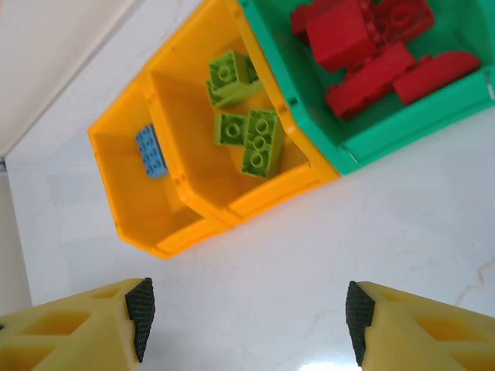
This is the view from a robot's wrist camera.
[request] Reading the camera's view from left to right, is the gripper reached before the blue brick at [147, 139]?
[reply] no
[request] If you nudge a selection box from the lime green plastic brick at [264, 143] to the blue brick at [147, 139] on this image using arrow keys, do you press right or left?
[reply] left
